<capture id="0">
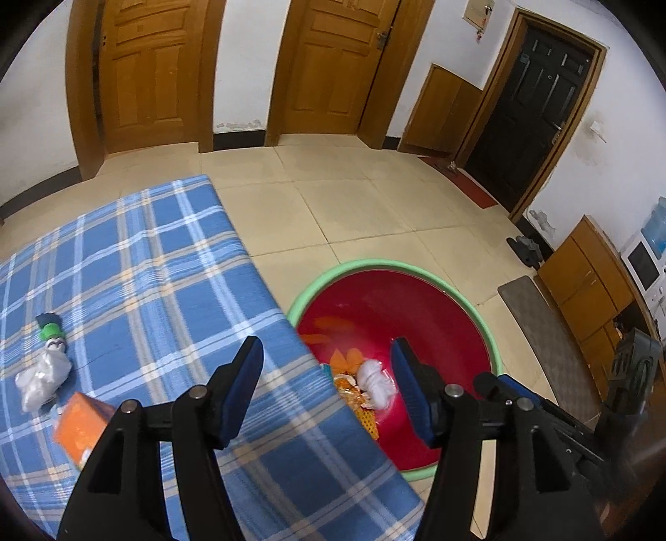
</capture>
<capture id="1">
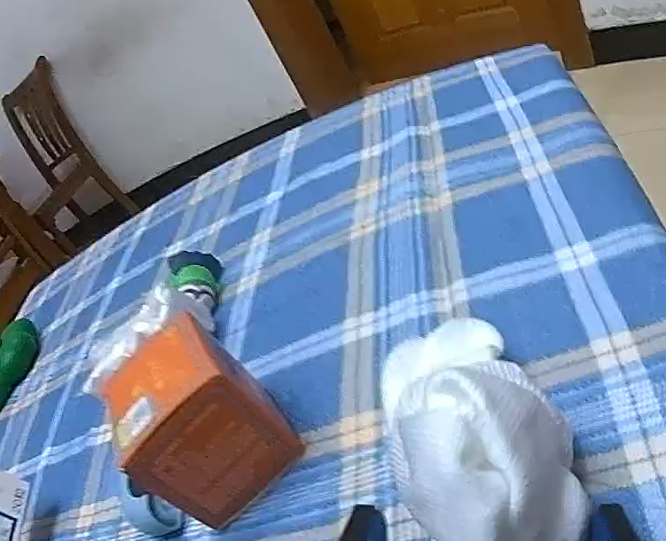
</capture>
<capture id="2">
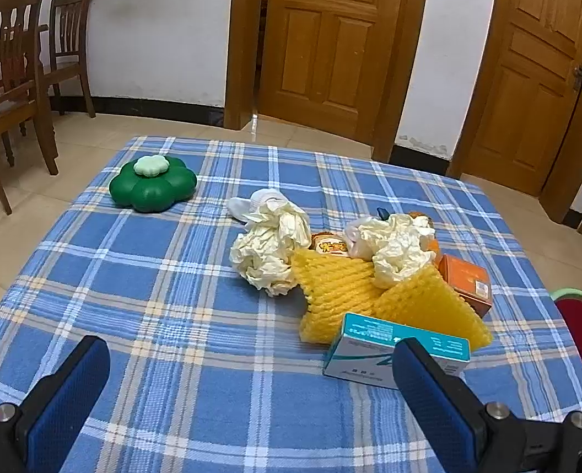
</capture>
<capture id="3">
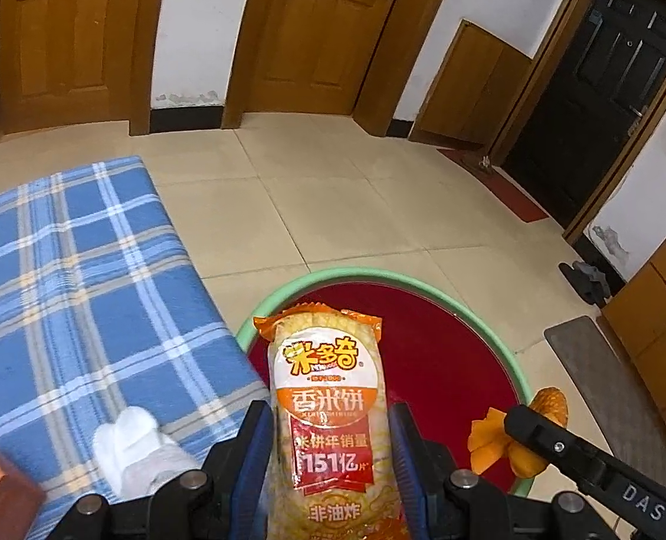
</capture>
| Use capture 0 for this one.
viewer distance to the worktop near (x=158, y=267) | 0.2 m. |
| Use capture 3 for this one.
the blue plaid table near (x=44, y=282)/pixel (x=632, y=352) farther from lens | Pixel (x=632, y=352). |
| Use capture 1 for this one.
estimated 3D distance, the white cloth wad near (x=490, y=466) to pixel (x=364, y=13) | 2.1 m. |
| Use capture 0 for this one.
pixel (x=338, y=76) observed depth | 1.5 m. |
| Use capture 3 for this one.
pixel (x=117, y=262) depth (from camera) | 0.2 m. |
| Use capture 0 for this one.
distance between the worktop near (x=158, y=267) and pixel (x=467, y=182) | 2.5 m. |
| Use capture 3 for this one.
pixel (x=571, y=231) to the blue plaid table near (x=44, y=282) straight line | 2.5 m. |
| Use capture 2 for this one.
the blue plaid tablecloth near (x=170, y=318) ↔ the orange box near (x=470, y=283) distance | 0.2 m. |
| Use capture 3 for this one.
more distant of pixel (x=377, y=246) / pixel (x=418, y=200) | Pixel (x=418, y=200). |
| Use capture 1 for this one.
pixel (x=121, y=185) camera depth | 2.4 m. |
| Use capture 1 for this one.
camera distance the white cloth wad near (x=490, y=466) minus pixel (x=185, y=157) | -2.2 m. |
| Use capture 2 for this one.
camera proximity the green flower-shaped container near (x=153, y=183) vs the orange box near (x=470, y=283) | The orange box. |
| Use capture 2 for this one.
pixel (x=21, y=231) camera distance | 1.0 m. |
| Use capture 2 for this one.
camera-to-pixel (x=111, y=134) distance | 1.8 m. |
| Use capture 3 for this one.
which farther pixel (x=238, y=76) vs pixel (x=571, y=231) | Pixel (x=571, y=231). |
